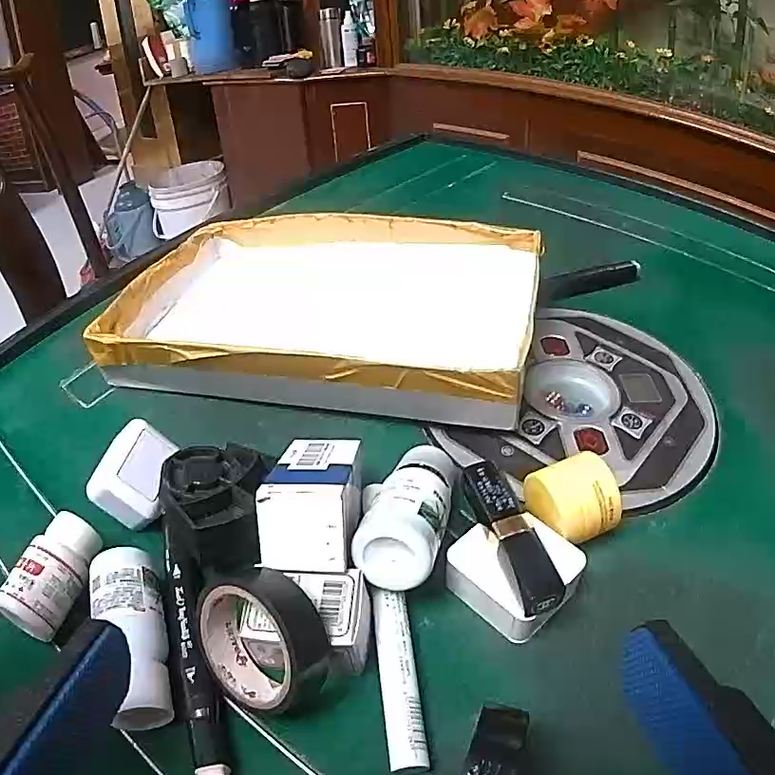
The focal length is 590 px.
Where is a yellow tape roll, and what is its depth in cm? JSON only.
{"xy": [577, 497], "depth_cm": 24.9}
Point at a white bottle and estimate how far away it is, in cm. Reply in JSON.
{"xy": [45, 583], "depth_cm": 23.8}
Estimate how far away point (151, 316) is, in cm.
42.7
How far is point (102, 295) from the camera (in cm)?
47.8
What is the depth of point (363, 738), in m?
0.215
